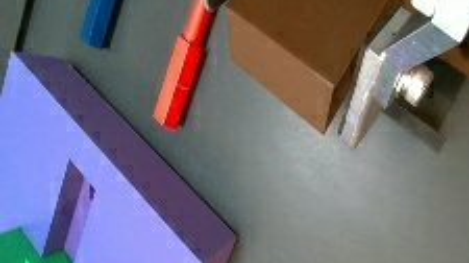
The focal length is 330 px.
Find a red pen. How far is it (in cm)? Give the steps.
Position in the image: (188, 55)
Opposite edges: (171, 55), (199, 64)
Size in the image = sqrt((199 - 171)**2 + (64 - 55)**2) = 29 px
Actual size ~ 2.2 cm
Distance = focal length * actual size / size in the image = 330 * 2.2 / 29 = 25.0 cm
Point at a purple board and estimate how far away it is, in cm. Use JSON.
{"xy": [151, 257], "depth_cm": 22.7}
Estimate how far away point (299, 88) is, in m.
0.153
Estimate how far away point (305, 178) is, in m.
0.238
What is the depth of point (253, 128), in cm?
25.4
